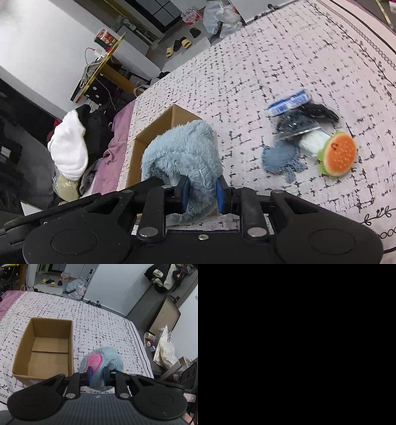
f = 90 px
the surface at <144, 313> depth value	50 in.
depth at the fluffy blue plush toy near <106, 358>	6 in.
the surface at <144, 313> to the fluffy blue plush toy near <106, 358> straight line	56 in.
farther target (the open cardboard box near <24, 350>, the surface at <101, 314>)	The surface at <101, 314>.
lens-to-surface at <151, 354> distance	25 in.
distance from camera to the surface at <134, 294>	53 in.
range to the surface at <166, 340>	26 in.
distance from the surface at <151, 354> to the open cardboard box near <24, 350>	30 in.
